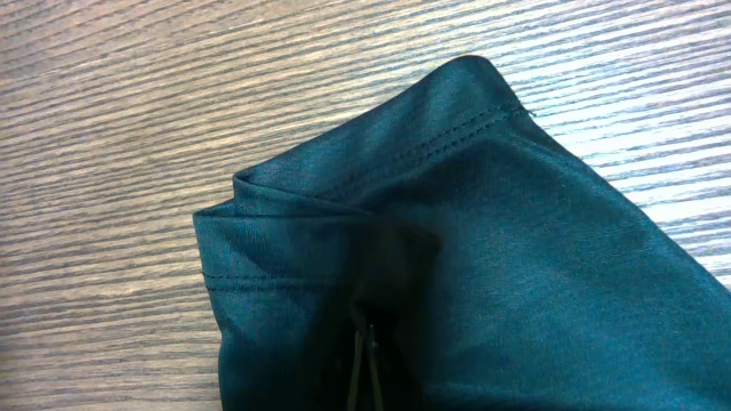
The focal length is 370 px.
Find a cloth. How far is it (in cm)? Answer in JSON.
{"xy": [567, 317], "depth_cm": 9.4}
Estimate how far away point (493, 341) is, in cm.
9.7
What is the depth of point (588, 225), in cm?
9.4
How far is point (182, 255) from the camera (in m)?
0.116
